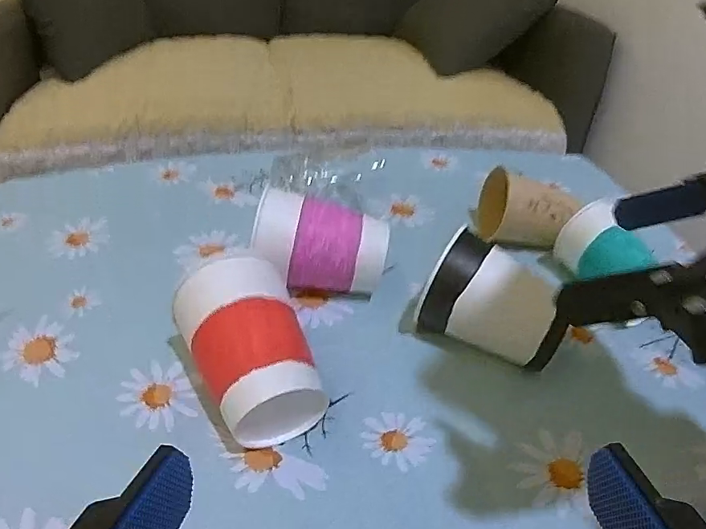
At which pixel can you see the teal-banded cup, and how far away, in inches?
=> (604, 250), 15 inches
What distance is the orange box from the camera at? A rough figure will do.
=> can't see any orange box
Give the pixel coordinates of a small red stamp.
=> not found
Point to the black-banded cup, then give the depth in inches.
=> (491, 310), 12 inches
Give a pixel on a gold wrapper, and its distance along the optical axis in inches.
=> no gold wrapper in view
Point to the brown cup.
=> (532, 213)
